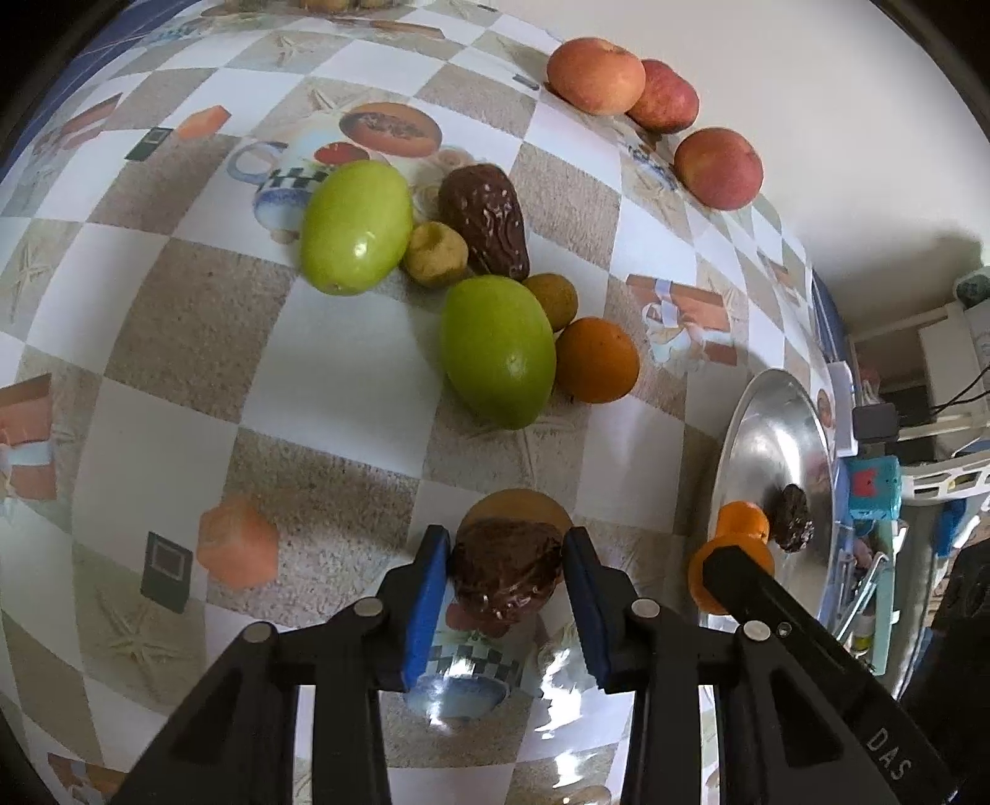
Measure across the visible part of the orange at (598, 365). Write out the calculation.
True size ~ 3.3 cm
Edge pixels: (598, 317), (598, 402)
Size in the image = 402 - 317 = 85 px
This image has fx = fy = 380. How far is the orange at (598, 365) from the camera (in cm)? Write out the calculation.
Distance = focal length * true size / size in the image = 380 * 3.3 / 85 = 14.8 cm
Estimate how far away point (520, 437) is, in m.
0.148
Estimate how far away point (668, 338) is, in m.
0.193
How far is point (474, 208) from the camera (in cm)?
12.4
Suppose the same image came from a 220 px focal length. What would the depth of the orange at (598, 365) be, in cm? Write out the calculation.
Distance = focal length * true size / size in the image = 220 * 3.3 / 85 = 8.5 cm
